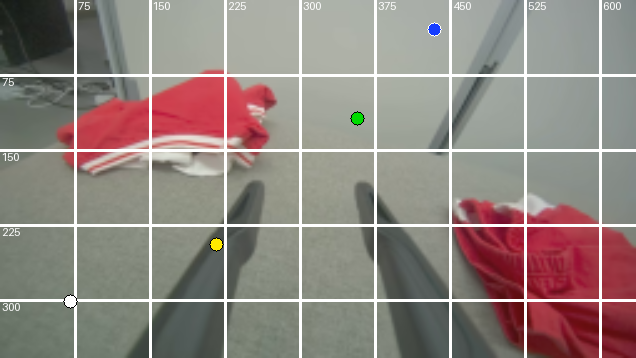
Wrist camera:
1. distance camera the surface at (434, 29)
approx. 0.550 meters
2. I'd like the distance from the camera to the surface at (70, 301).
approx. 0.148 meters
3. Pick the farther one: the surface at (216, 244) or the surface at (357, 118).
the surface at (357, 118)
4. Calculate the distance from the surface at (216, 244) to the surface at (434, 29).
approx. 0.667 meters
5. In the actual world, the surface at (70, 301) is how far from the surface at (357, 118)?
approx. 0.667 meters
